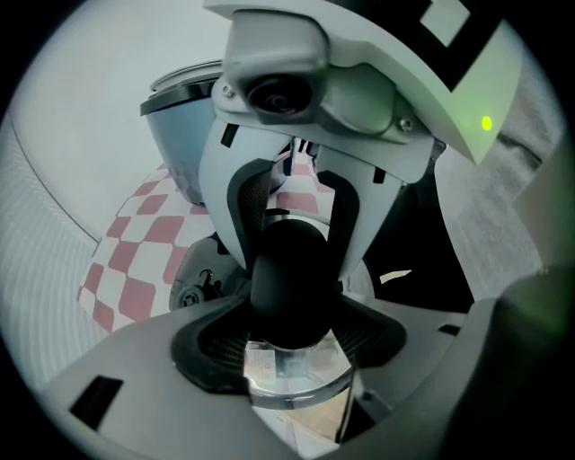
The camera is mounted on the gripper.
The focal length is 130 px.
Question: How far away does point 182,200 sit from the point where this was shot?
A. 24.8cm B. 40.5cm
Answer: A.

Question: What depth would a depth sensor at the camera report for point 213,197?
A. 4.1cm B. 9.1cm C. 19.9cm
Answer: B.

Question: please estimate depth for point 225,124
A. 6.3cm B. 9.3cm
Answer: A.

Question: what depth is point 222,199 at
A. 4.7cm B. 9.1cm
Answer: B.

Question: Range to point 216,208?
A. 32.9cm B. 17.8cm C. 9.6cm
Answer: C.

